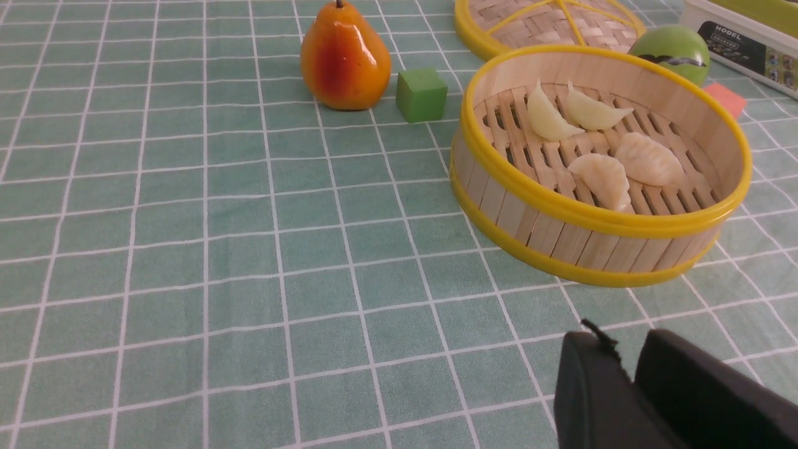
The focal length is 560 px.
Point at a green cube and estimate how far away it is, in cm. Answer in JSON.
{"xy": [422, 89], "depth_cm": 49.1}
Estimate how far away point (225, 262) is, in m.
0.383
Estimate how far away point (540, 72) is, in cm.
51.3
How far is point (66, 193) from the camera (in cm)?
41.5
